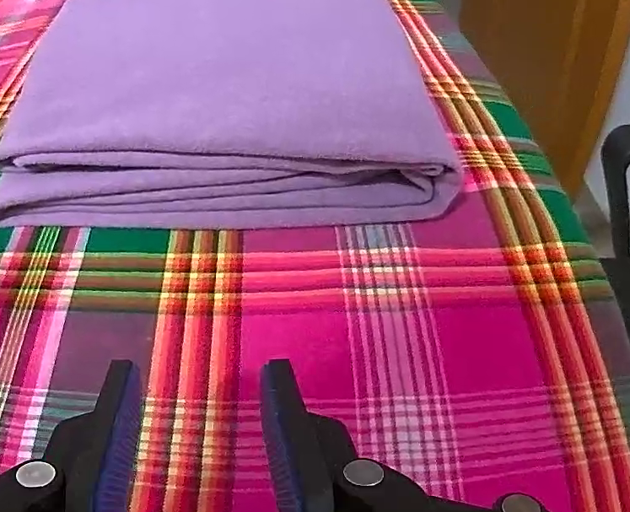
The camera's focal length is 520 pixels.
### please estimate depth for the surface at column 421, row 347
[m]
0.186

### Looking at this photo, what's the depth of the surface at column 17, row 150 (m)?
0.203

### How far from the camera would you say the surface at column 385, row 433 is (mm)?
163

